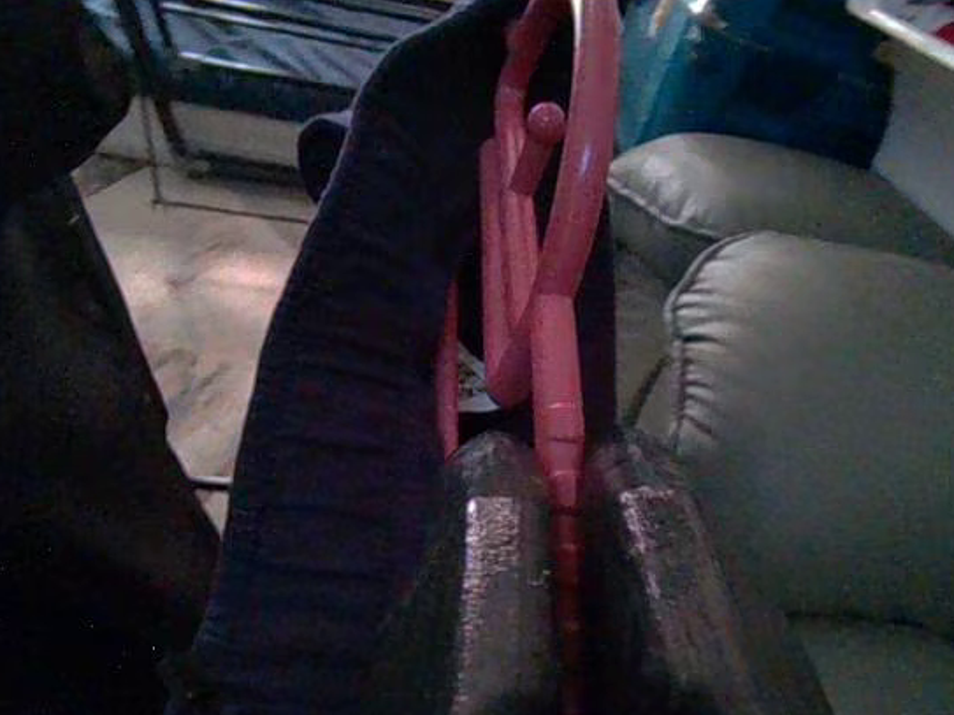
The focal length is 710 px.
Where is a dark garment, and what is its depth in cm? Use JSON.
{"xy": [334, 499], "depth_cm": 12.8}
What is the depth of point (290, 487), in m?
0.125
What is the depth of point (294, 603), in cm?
11.7
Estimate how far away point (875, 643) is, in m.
0.418
